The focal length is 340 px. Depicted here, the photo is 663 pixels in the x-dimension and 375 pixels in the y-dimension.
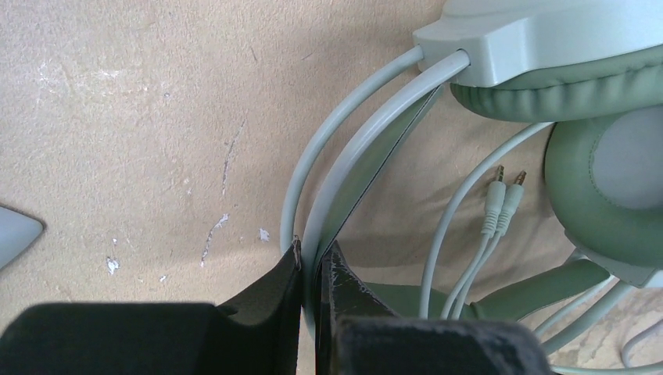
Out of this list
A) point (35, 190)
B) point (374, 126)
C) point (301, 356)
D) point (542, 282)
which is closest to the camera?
point (301, 356)

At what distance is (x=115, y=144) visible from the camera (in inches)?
5.61

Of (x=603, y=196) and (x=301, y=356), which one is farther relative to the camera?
(x=603, y=196)

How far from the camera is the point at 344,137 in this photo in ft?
0.540

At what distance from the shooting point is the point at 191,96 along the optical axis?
0.144m

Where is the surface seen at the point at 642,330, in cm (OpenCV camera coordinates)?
(25.3, 11.6, 27.6)

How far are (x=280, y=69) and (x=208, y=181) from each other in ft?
0.200

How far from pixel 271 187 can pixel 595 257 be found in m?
0.177

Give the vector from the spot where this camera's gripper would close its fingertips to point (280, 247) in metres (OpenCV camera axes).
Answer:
(-0.022, 0.004, 0.027)

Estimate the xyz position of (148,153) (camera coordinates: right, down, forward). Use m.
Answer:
(-0.083, -0.016, 0.147)

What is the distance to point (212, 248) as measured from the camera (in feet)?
0.547

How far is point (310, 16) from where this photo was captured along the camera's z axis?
146 mm

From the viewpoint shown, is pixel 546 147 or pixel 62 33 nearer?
pixel 62 33

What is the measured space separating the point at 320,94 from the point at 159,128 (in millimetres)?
73

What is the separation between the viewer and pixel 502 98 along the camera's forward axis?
0.363ft

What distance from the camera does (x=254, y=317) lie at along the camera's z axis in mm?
71

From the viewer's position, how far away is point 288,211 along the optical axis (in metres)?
0.148

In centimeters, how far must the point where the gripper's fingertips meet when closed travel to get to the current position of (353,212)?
3.8

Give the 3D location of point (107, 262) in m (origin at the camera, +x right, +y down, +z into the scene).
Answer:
(-0.108, 0.033, 0.156)

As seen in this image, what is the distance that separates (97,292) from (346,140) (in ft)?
0.461

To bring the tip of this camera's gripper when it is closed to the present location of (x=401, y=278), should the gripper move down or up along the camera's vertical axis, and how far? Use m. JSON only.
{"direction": "down", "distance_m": 0.027}

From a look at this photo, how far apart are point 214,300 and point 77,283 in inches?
2.45

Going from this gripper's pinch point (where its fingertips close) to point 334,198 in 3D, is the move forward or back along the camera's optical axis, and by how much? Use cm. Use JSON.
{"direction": "back", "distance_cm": 3.1}

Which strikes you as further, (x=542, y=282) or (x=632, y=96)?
(x=542, y=282)

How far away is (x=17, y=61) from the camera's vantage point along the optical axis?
12.6 cm

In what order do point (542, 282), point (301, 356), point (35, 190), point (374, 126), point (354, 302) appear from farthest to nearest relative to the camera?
point (542, 282), point (35, 190), point (374, 126), point (354, 302), point (301, 356)

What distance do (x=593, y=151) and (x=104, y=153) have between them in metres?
0.241
